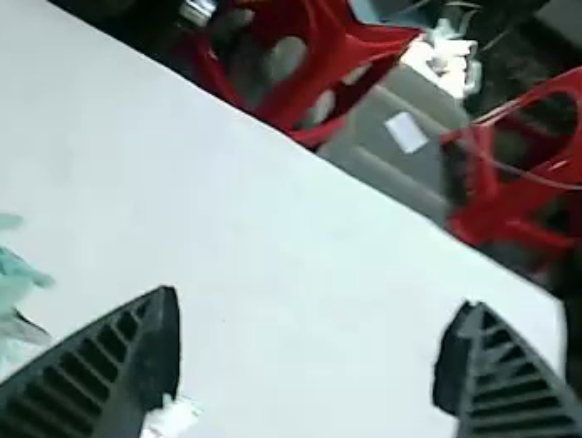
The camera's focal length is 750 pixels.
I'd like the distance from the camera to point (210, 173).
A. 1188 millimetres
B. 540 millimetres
B. 540 millimetres
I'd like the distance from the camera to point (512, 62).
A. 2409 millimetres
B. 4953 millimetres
A. 2409 millimetres
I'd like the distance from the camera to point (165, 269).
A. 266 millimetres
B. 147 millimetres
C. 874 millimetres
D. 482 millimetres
D. 482 millimetres
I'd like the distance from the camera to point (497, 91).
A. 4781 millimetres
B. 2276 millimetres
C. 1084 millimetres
B. 2276 millimetres
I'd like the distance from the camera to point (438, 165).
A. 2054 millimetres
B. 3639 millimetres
A. 2054 millimetres
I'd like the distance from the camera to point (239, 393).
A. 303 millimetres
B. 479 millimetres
B. 479 millimetres
